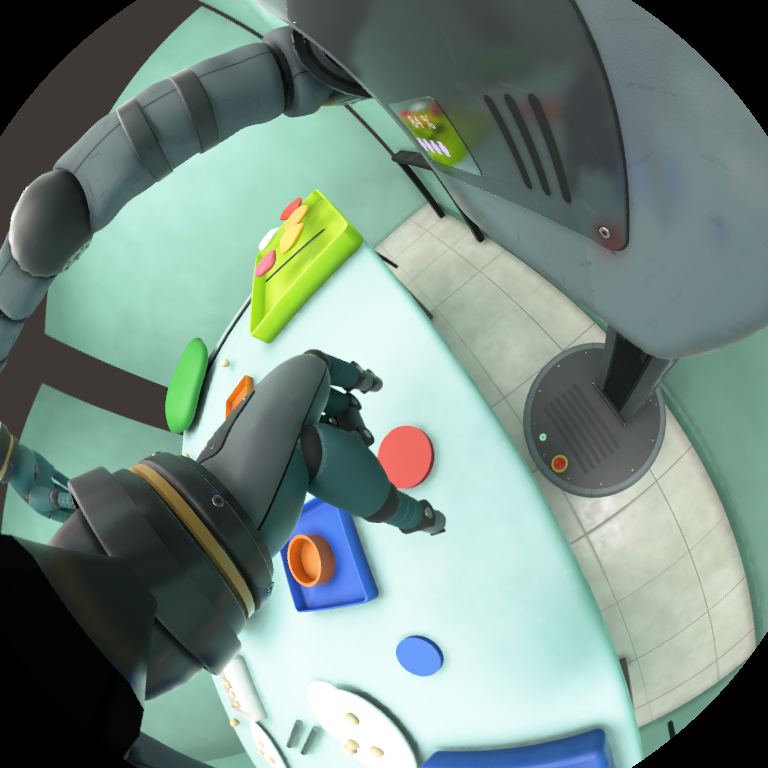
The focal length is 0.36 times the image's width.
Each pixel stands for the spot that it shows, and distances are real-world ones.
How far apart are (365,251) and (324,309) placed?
6.02 inches

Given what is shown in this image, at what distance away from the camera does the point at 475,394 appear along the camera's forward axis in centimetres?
29.9

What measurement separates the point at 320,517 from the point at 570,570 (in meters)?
0.332

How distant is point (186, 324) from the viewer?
68.87 inches

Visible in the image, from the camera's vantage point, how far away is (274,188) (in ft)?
4.317

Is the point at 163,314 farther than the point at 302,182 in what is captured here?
Yes

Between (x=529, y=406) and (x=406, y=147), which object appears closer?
(x=529, y=406)

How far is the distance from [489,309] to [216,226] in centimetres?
170.8

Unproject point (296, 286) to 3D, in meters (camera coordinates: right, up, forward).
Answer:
(-0.198, 0.220, 0.574)

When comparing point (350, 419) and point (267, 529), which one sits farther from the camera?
point (350, 419)

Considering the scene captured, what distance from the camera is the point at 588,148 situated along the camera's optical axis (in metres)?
0.033

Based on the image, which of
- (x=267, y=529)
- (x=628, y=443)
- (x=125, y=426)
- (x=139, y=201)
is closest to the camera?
(x=267, y=529)

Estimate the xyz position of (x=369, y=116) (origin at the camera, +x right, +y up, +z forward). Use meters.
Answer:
(-0.077, 1.429, 0.974)

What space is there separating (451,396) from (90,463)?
3.020m

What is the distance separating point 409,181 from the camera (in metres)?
1.552

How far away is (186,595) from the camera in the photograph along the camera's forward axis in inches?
1.26

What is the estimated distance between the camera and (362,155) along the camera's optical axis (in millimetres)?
1325

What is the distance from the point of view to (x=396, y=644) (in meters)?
0.229

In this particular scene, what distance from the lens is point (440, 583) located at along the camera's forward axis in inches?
9.35

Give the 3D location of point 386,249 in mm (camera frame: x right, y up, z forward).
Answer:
(18, 958, 1802)

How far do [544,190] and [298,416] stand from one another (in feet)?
0.377

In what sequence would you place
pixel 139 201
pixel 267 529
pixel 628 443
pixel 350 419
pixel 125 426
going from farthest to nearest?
pixel 125 426, pixel 139 201, pixel 628 443, pixel 350 419, pixel 267 529

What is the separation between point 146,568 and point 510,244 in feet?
0.603
